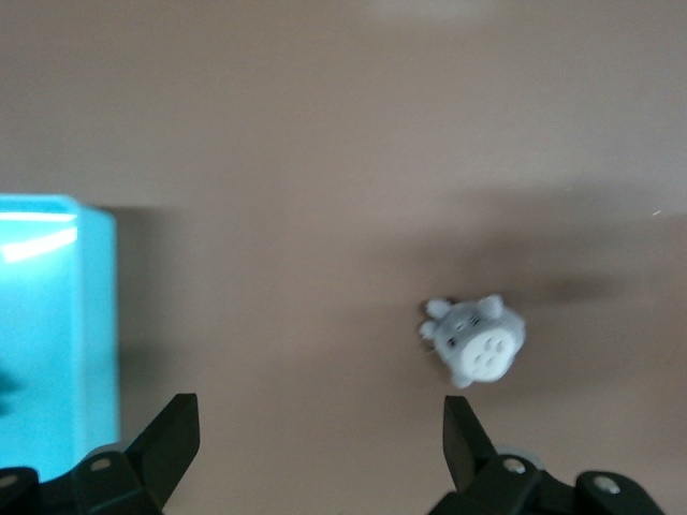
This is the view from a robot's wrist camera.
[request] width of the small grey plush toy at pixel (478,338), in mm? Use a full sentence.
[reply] The true width of the small grey plush toy at pixel (478,338) is 97 millimeters.
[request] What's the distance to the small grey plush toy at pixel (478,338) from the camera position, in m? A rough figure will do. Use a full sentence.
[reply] The z-distance from the camera to the small grey plush toy at pixel (478,338) is 0.43 meters.
